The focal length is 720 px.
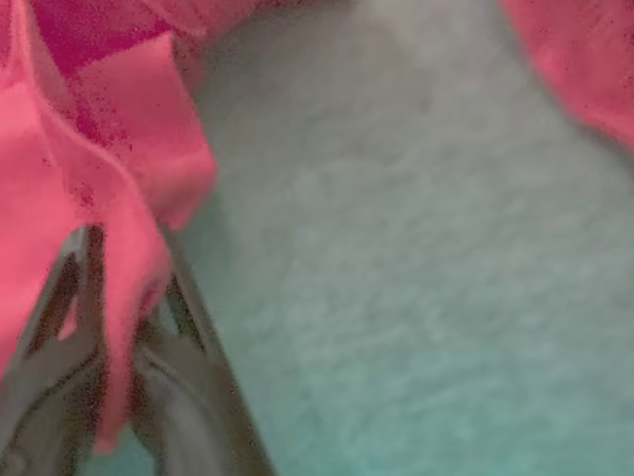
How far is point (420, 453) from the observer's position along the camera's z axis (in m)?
0.106

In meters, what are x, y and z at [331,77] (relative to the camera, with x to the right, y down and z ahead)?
(0.003, -0.032, 0.148)

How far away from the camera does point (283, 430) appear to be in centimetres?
10.6

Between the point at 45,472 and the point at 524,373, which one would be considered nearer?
the point at 45,472

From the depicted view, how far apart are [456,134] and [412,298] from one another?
0.036 meters

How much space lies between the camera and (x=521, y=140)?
138 millimetres

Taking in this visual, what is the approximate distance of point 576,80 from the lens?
0.460 feet

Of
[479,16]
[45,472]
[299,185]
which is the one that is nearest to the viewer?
[45,472]

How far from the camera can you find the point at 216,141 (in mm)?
138

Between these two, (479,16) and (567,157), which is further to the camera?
(479,16)

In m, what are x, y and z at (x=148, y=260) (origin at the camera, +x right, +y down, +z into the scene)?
(-0.020, 0.003, 0.085)

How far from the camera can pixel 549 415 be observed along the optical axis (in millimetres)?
110

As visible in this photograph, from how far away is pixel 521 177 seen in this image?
0.133 m

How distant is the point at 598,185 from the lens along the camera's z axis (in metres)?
0.132

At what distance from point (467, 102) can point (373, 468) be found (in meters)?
0.071

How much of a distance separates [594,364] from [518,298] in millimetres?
13

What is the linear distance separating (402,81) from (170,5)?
0.048 meters
